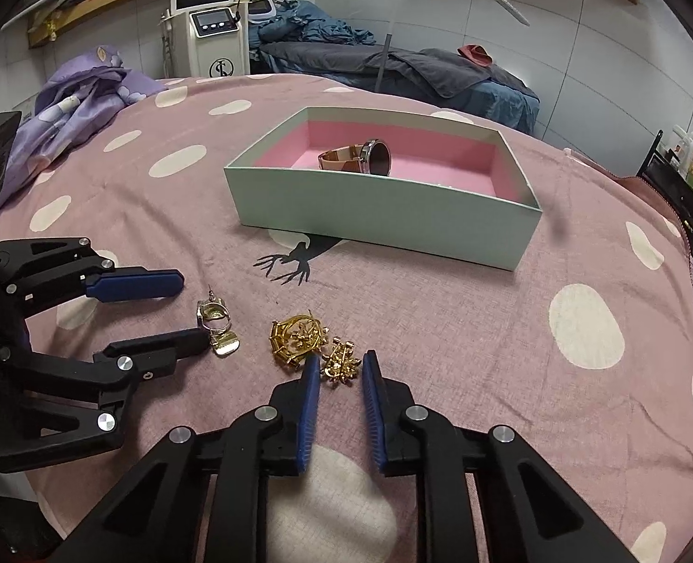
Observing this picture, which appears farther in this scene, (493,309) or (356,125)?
(356,125)

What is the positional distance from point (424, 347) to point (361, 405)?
4.2 cm

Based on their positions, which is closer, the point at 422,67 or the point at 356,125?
the point at 356,125

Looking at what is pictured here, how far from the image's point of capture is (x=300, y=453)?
0.219ft

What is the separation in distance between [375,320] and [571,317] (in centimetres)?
12.7

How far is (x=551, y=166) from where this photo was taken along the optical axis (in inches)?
10.66

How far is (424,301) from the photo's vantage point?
0.496 ft

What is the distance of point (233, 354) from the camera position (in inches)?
5.03

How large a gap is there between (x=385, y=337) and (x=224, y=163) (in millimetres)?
233

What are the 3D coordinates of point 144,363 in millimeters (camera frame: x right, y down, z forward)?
(-86, 34, 96)

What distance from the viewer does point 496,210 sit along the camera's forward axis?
0.14m

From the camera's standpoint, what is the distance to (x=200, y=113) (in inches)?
14.26

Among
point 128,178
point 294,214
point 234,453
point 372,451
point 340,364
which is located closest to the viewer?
point 234,453

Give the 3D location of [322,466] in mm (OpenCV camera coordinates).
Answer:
(-9, 69, 91)

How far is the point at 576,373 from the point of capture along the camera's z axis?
0.11 m

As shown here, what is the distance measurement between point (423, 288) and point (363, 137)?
0.622ft

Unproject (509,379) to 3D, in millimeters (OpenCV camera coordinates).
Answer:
(79, 47, 116)

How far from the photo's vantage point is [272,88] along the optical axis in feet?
1.43

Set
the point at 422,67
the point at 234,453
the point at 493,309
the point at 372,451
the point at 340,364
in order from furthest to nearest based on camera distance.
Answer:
the point at 422,67 > the point at 493,309 > the point at 340,364 > the point at 372,451 > the point at 234,453

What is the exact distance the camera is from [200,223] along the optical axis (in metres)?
0.19

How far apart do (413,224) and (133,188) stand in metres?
0.27

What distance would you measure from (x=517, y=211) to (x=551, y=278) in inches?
2.52

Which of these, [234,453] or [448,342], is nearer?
[234,453]
